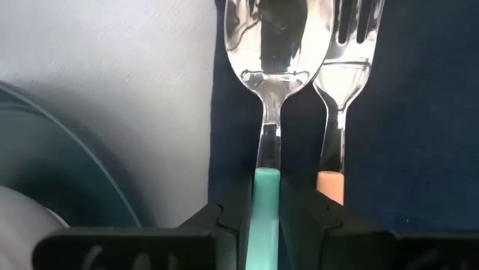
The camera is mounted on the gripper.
The gripper's vertical error to the teal-handled spoon at pixel x=275, y=45, expressed in its own frame, is 0.055 meters up.
The gripper's vertical error to the orange-handled fork at pixel x=334, y=90, expressed in its own frame, is 0.040 meters up.
In the photo, the orange-handled fork at pixel x=334, y=90 is found to the right of the gripper.
The photo places the teal-handled spoon at pixel x=275, y=45 at a depth of 0.087 meters.
Seen from the wrist camera, the teal-handled spoon at pixel x=275, y=45 is offset from the fingertips by 0.002 meters right.
